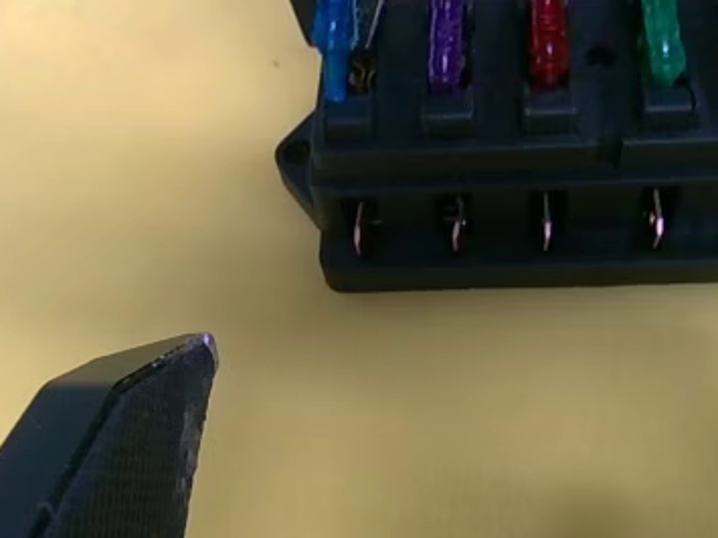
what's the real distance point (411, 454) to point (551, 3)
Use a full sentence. A string stretched from point (411, 454) to point (551, 3) would measure 7.3 cm.
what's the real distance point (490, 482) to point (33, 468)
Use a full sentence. A string stretched from point (490, 482) to point (33, 468) would measure 7.3 cm.
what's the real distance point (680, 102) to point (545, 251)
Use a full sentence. A string stretched from point (680, 102) to point (545, 251) would measure 3.1 cm.
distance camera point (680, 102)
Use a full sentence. Relative to the camera, point (680, 102) sits at a depth of 11.1 cm.
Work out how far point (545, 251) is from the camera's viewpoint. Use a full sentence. Seen from the camera, point (545, 251) lies at a depth of 12.8 cm.
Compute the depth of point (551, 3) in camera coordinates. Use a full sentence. From where the picture was taken, point (551, 3) is about 12.0 cm away.
